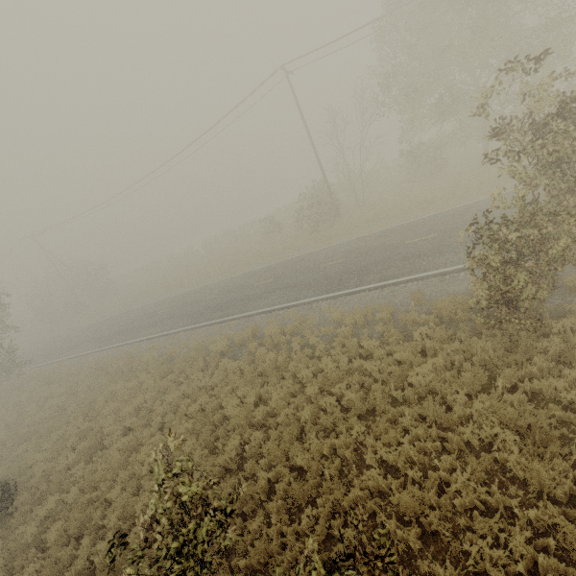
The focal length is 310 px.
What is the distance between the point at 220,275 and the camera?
28622mm

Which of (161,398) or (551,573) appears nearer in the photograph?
(551,573)

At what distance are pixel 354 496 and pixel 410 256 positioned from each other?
10.9 meters

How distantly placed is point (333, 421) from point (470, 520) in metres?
3.82

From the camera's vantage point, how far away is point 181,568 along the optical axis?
11.9 ft

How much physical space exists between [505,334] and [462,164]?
21.7m

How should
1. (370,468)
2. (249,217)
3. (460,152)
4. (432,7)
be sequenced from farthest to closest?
(249,217) → (460,152) → (432,7) → (370,468)

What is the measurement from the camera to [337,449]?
774 cm

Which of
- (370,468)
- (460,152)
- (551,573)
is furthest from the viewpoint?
(460,152)

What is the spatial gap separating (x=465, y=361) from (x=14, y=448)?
20603 millimetres

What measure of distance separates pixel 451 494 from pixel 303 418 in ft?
13.1

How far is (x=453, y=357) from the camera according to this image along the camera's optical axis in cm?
860

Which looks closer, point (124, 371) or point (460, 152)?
point (124, 371)

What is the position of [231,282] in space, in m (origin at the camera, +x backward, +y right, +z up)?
(-23.81, -4.35, 0.40)

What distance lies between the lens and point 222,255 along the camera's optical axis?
34.6 m

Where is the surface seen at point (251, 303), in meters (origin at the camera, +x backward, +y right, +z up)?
(-18.31, -2.20, -0.95)

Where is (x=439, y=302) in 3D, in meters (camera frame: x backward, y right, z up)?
(-9.91, 4.89, -0.48)

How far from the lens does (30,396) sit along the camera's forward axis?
2162 centimetres

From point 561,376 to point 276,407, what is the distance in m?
7.45

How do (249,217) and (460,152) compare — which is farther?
(249,217)

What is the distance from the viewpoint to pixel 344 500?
6.46m

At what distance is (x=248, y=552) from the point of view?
6.74m
